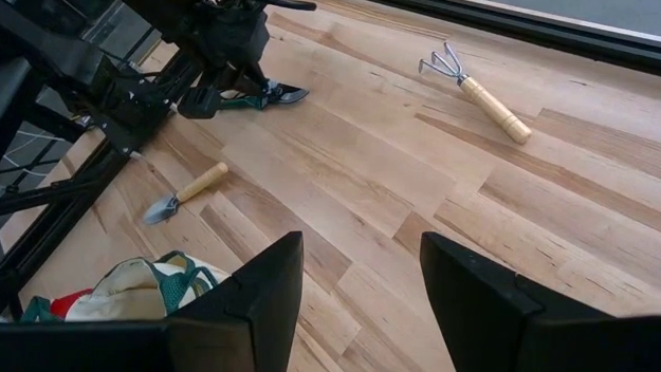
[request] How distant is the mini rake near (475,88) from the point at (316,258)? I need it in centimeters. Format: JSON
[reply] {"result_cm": 26}
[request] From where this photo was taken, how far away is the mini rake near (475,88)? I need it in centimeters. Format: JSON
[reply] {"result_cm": 37}
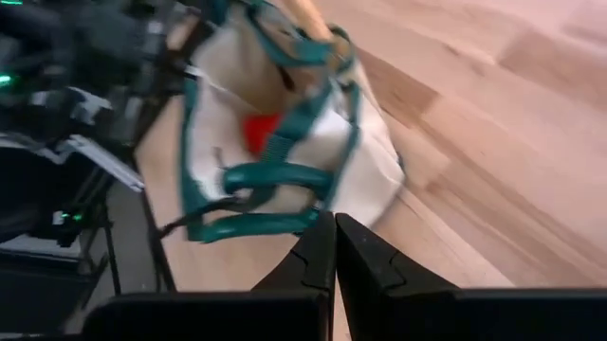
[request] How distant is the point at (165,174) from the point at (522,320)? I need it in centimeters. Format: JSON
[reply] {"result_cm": 58}
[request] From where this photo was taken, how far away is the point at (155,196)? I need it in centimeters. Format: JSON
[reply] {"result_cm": 54}
